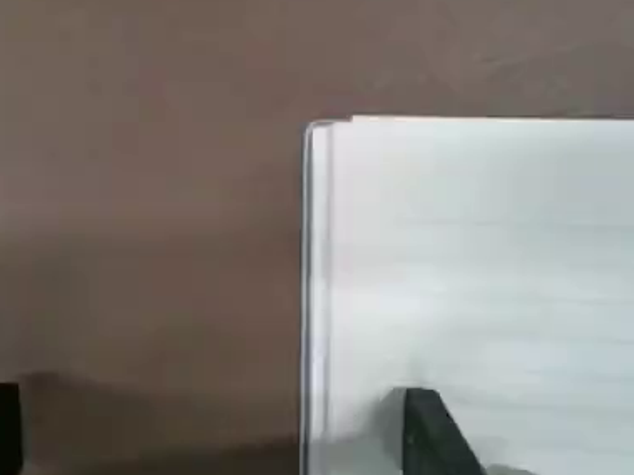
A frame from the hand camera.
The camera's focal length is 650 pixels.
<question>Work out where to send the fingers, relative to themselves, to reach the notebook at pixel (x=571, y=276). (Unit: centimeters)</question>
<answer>8.1 cm right, 3.1 cm up, 0.5 cm back.</answer>
